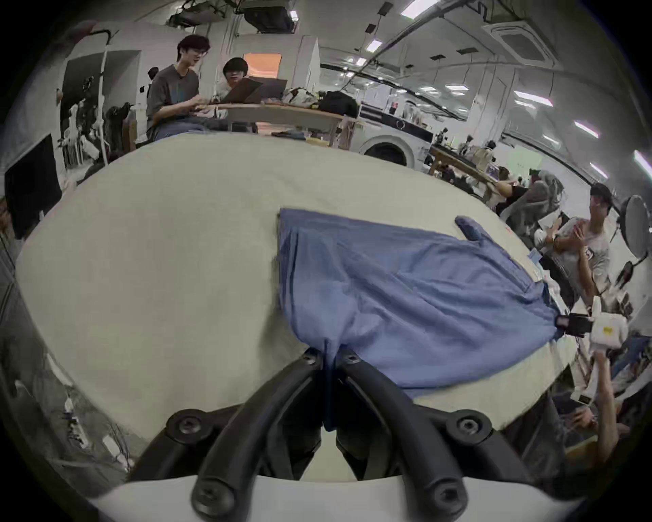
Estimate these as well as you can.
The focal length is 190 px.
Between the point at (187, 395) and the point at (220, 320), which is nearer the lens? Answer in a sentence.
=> Of the point at (187, 395) and the point at (220, 320), the one nearer the lens is the point at (187, 395).
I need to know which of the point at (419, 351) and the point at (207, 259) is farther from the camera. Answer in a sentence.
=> In this photo, of the point at (419, 351) and the point at (207, 259), the more distant one is the point at (207, 259).
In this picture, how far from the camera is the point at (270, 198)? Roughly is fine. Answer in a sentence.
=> The camera is separated from the point at (270, 198) by 33 cm.
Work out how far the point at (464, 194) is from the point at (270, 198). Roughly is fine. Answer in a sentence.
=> Going straight from the point at (464, 194) to the point at (270, 198) covers 122 cm.
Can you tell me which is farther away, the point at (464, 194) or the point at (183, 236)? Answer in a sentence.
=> Checking the point at (464, 194) against the point at (183, 236), the farther from the camera turns out to be the point at (464, 194).
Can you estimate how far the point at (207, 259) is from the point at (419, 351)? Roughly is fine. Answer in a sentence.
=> The vector from the point at (419, 351) to the point at (207, 259) has a length of 25 cm.
